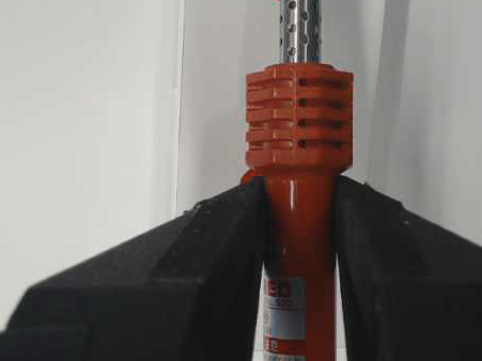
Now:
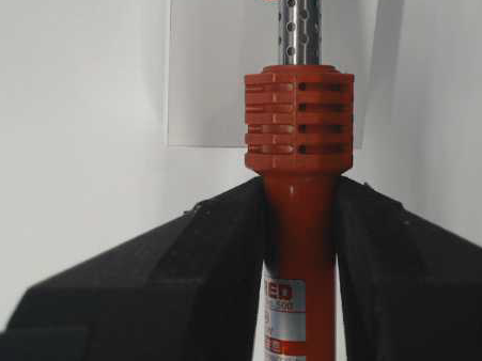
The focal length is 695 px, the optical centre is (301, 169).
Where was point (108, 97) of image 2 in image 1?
hidden
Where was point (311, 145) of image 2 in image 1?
moved
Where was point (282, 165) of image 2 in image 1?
moved
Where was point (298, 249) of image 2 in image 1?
moved
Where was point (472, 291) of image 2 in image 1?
on the gripper
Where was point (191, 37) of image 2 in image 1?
hidden
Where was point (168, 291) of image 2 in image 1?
on the gripper
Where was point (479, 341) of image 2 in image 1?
on the gripper
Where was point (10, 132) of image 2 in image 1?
hidden
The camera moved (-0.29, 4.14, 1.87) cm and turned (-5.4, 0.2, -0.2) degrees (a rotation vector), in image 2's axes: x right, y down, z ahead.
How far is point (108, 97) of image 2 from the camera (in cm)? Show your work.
In image 1: hidden, so can't triangulate
Depth ≈ 19.9 cm
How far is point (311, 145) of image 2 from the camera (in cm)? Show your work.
In image 1: it moved, so can't triangulate
Depth ≈ 15.0 cm
